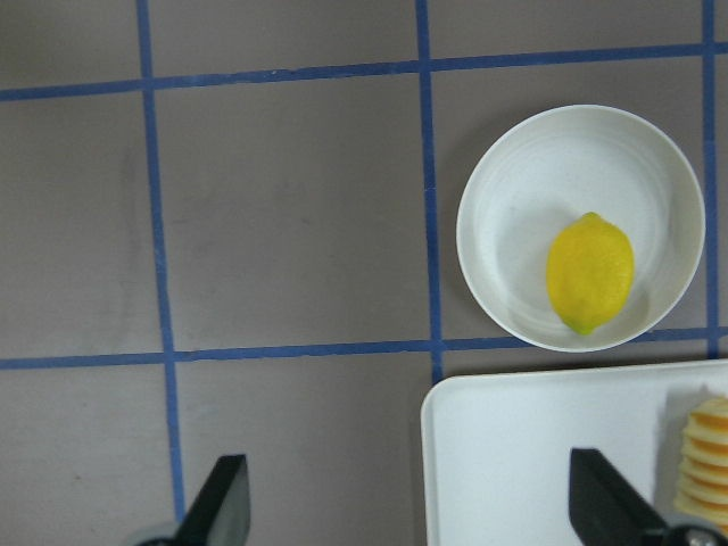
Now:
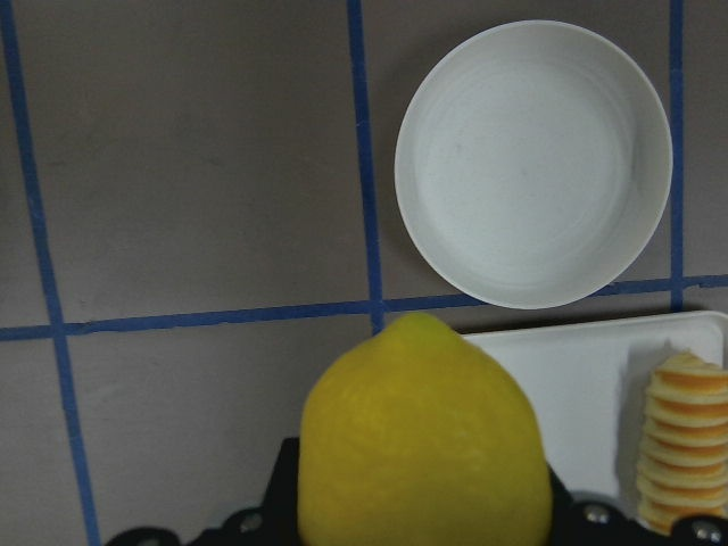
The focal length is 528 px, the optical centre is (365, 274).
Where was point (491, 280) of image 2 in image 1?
[540, 325]
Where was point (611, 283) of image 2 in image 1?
[649, 330]
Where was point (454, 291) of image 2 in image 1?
[504, 334]
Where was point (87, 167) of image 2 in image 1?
[200, 223]
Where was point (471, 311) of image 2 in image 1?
[519, 352]
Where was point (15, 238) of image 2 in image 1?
[139, 279]
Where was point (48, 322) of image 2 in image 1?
[161, 350]
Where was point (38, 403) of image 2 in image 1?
[148, 417]
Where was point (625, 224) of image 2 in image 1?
[662, 279]
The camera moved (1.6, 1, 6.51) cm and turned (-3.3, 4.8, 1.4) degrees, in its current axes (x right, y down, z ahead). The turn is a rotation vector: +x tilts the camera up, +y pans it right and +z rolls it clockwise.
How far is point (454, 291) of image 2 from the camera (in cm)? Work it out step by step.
In image 1: (504, 334)
Lens distortion: small
Corrected for the turn = (504, 334) rotated by (3.3, -4.8, -1.4) degrees = (458, 300)
Parallax in y = 300 - 291 = 9 px, too small to triangulate
Depth by eye: about 40.3 cm
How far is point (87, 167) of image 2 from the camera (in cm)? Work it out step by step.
In image 1: (200, 223)
Lens distortion: small
Corrected for the turn = (200, 223) rotated by (3.3, -4.8, -1.4) degrees = (147, 195)
Parallax in x = 147 - 87 = 60 px
Pixels from centre = 147 - 365 = -218 px
Depth = (focal length * move right - pixels from centre * move ahead) / parallax = (528 * 1.6 - (-218) * 6.51) / 60 = (844.8 - (-1419.18)) / 60 = 2263.98 / 60 = 37.7 cm
